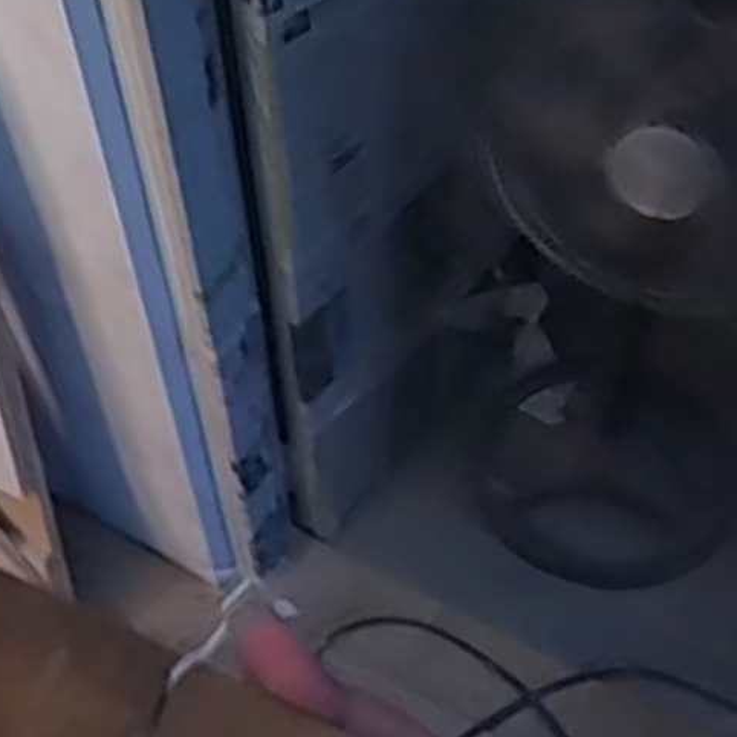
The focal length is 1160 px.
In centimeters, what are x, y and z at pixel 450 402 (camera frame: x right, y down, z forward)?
(11.8, 5.0, 167.1)

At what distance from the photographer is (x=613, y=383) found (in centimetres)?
179.9

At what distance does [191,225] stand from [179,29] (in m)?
0.21

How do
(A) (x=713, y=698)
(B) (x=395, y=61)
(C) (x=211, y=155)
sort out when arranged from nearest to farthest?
(C) (x=211, y=155)
(B) (x=395, y=61)
(A) (x=713, y=698)

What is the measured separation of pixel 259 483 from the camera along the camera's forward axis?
1.50 m

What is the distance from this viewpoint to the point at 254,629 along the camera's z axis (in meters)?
0.33

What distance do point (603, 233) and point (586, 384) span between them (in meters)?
0.68

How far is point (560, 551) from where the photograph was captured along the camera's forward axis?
1647 millimetres

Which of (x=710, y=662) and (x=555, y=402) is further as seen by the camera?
(x=555, y=402)

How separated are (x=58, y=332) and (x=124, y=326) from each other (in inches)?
4.85

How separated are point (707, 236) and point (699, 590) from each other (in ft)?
2.08

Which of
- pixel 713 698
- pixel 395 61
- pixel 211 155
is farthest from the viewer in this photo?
pixel 713 698

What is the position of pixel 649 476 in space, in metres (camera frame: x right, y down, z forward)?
(0.405, 0.156, 1.666)

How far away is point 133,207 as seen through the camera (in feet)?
3.69

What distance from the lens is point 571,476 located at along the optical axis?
167.5cm

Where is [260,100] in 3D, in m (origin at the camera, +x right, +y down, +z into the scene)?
(-0.101, -0.252, 1.104)

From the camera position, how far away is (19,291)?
1.32 meters

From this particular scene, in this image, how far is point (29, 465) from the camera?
1.33m

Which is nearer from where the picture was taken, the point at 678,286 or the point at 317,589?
the point at 678,286

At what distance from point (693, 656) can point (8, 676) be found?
4.503 feet

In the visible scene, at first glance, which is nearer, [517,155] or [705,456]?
[517,155]

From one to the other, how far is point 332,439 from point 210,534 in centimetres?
20.5

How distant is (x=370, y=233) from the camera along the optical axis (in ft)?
4.63
